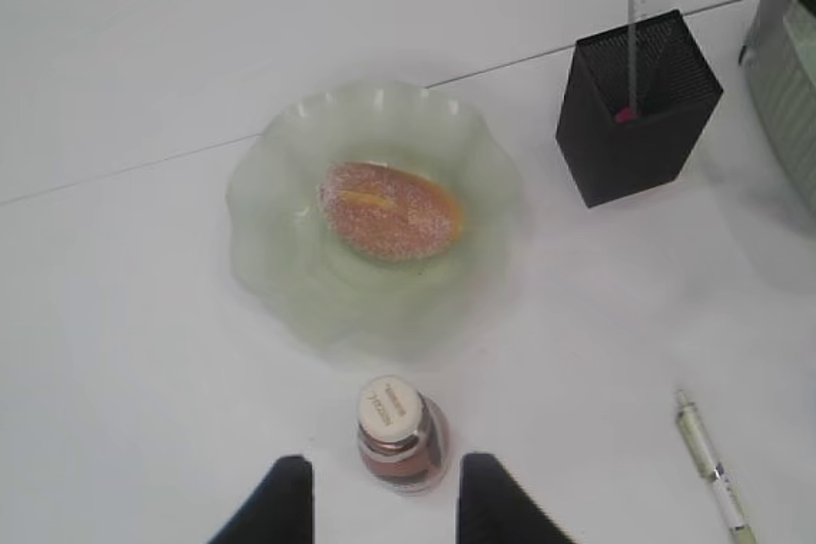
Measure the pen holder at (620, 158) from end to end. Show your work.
Real size ≈ 12.2 cm
Edge pixels: (557, 133), (716, 80)
Size in pixels = √((716 - 557)² + (133 - 80)²) = 168 px
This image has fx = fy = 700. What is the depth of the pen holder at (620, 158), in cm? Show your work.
Depth = focal length · real size / size in pixels = 700 · 12.2 / 168 = 50.8 cm
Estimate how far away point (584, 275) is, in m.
0.532
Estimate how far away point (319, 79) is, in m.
0.622
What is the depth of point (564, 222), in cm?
54.9
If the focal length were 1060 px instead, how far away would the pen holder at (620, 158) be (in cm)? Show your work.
Depth = focal length · real size / size in pixels = 1060 · 12.2 / 168 = 77.0 cm
